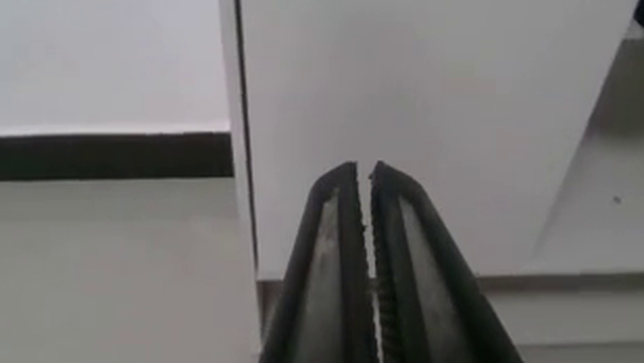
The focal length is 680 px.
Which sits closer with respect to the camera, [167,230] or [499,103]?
[499,103]

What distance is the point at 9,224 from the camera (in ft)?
2.149

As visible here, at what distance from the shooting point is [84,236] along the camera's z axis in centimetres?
65.1

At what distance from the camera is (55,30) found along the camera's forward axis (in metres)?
0.586

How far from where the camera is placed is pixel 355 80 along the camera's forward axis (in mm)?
377

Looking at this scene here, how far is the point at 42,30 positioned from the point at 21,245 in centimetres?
20.5

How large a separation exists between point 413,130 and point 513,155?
0.070m

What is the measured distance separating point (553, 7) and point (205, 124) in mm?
388

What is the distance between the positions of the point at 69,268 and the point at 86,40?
20.9 centimetres

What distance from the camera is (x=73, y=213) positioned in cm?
66.7

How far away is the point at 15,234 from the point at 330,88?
417 mm

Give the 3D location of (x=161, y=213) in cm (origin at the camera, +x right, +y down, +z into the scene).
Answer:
(-16.2, 3.2, 67.1)

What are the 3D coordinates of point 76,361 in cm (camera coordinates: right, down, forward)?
(-21.4, 15.5, 57.5)

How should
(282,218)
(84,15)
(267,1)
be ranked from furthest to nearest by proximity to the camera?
(84,15) → (282,218) → (267,1)

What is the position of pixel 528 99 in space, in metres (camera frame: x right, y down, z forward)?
(0.117, -0.047, 0.397)

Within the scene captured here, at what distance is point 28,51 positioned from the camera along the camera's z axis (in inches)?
23.55

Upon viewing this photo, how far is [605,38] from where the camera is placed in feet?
1.214

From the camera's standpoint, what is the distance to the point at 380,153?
41.6cm

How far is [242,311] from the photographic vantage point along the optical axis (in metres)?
0.612

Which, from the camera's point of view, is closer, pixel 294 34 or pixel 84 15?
pixel 294 34

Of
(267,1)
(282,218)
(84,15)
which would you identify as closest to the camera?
(267,1)
